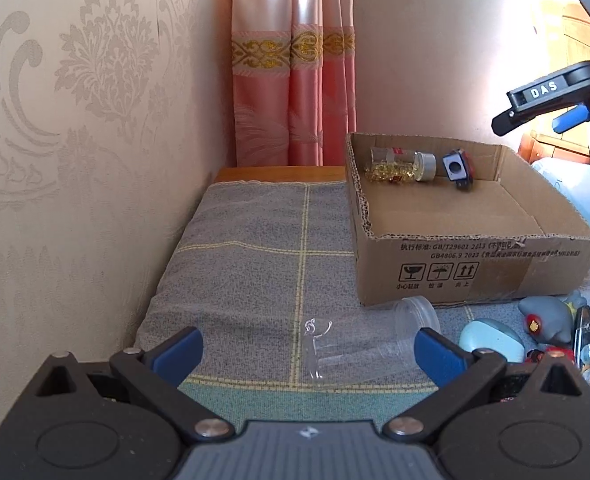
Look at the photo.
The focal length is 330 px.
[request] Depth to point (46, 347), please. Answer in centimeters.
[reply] Roughly 16.0 centimetres.
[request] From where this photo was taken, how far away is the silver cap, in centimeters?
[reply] Roughly 41.2 centimetres.
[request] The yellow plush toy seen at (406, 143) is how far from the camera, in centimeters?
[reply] Not in this picture.
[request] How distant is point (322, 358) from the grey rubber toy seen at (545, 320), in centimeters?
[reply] Roughly 18.8 centimetres.
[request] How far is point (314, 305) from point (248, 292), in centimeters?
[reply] Roughly 6.1 centimetres.
